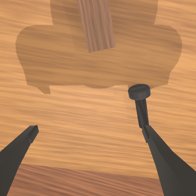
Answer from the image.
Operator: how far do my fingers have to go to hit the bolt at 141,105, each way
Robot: 5.2 cm right, 0.6 cm up, 3.1 cm forward
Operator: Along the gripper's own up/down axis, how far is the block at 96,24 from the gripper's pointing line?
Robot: 8.3 cm up
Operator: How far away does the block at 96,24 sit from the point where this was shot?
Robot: 12.4 cm
